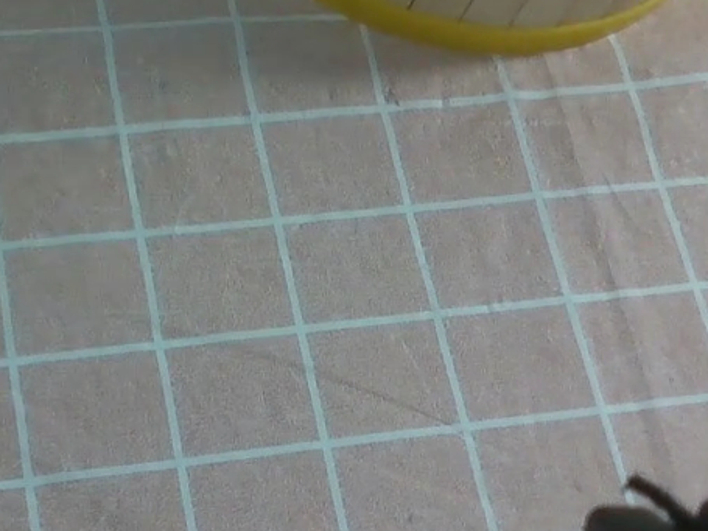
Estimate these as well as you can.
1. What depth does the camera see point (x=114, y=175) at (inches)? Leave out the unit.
18.7
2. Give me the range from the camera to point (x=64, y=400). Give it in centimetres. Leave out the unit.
43.9
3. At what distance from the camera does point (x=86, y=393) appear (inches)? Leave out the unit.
17.4
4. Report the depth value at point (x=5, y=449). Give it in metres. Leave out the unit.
0.426
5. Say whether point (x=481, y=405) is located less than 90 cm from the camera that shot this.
Yes
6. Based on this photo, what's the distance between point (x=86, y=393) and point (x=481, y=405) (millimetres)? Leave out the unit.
134
